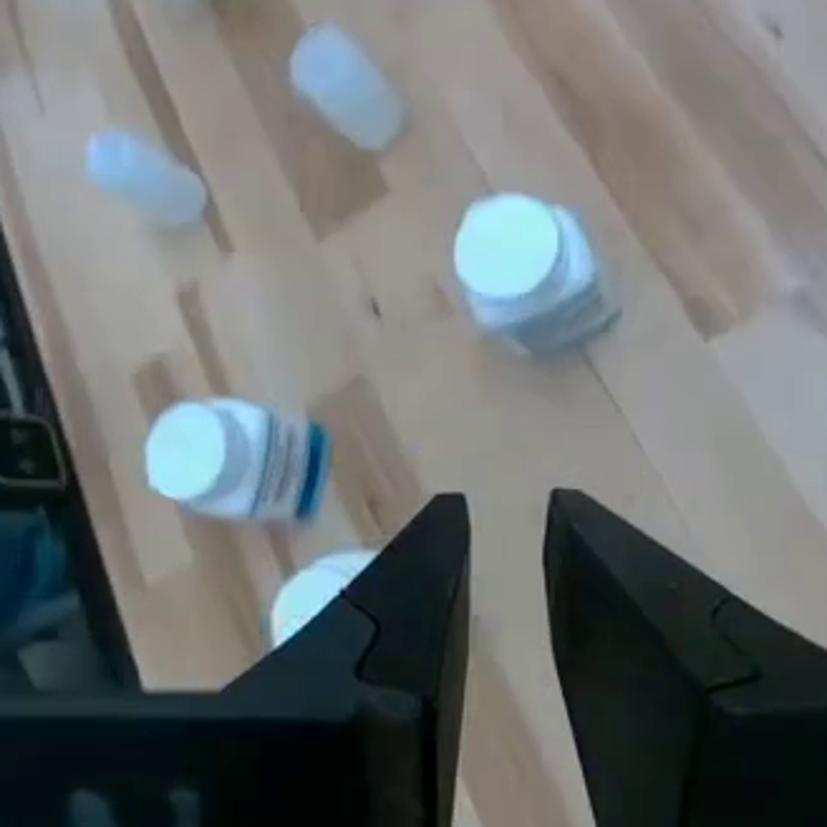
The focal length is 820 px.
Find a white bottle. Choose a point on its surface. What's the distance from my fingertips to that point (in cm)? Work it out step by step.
Where the fingertips would meet: pixel (513, 530), depth ≈ 10.9 cm
White bottle: pixel (525, 255), depth ≈ 28.6 cm
Forward = object depth - fingertip depth = 28.6 - 10.9 = 17.7 cm
Right of the fingertips ≈ 2.1 cm
Down from the fingertips ≈ -6.6 cm
Total distance = sqrt(forward^2 + right^2 + down^2) = sqrt(17.7^2 + 2.1^2 + (-6.6)^2) = 19.0 cm
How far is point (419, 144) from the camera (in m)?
0.408
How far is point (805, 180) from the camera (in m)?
0.334
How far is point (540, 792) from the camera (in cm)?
33.1
